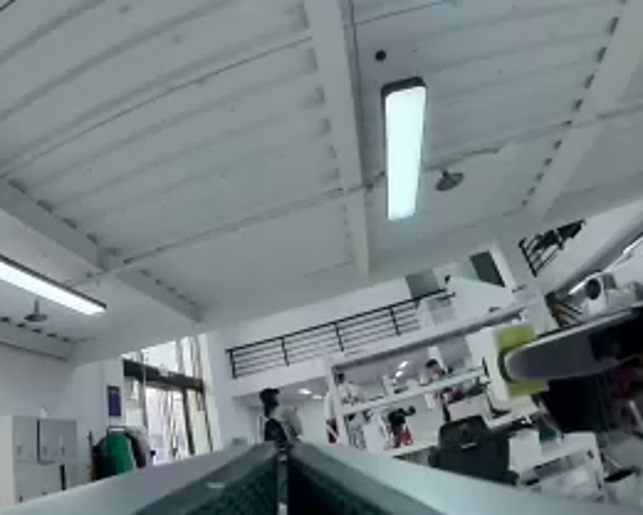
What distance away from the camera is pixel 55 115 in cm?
147.5

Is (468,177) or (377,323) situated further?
(377,323)

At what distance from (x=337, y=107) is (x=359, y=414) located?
242.3 centimetres

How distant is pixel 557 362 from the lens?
23.4cm

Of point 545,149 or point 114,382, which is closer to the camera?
point 545,149

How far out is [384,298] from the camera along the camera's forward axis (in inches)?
235.85

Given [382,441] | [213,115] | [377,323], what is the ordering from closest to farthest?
[213,115]
[382,441]
[377,323]

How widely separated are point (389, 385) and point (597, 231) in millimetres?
4533

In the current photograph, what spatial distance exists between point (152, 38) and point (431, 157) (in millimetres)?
2037

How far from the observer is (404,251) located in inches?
153.03

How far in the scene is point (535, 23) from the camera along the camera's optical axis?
179.6 centimetres

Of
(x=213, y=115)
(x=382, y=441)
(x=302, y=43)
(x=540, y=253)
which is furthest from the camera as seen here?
(x=540, y=253)

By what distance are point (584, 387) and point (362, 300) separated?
5779mm

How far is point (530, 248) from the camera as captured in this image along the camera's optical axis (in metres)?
7.106

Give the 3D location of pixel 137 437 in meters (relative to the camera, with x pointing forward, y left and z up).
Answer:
(4.136, 2.327, -2.339)

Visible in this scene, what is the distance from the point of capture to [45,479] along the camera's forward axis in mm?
2609

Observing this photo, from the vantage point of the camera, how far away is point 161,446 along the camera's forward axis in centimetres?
471.8

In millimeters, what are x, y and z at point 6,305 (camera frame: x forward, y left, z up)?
(2823, 3023, -465)

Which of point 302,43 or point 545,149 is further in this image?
point 545,149

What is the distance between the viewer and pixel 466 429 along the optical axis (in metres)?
2.171

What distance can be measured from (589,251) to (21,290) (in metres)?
7.565

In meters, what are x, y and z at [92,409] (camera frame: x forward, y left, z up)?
(4.093, 2.950, -2.017)

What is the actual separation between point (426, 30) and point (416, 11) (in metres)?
0.140
